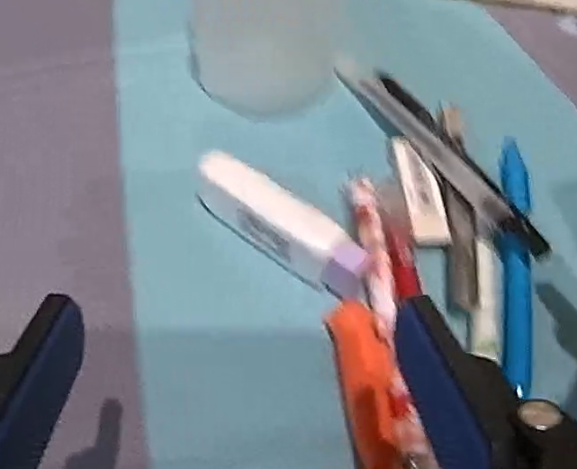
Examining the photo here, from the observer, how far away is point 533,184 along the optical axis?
246 millimetres

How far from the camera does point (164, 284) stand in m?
0.203

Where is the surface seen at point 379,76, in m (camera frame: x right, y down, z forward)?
(0.048, -0.081, 0.274)

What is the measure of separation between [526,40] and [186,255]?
268 millimetres

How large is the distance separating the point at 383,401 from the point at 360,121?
15.0 centimetres

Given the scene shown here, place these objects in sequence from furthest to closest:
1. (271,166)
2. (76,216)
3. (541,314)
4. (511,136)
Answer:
1. (511,136)
2. (271,166)
3. (76,216)
4. (541,314)

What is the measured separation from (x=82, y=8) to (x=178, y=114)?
14.4 centimetres

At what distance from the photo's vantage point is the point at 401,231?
21.4 centimetres

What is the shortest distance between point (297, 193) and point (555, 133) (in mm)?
149

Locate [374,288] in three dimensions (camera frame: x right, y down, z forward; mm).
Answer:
(31, 20, 196)

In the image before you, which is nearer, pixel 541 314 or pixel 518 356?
pixel 518 356

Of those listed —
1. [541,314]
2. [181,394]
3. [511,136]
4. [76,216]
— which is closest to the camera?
[181,394]

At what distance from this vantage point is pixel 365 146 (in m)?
0.258

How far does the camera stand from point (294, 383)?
18.0 cm

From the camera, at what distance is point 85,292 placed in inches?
7.80

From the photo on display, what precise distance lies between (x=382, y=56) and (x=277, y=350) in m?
0.195

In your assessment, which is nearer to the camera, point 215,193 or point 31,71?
point 215,193

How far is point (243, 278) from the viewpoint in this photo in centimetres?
20.7

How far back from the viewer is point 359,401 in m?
0.168

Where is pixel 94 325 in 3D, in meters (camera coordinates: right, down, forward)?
(-0.069, 0.034, 0.190)

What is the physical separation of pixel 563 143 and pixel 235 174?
17.8 cm

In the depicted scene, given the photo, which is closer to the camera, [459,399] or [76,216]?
[459,399]

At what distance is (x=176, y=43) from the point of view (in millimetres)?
308
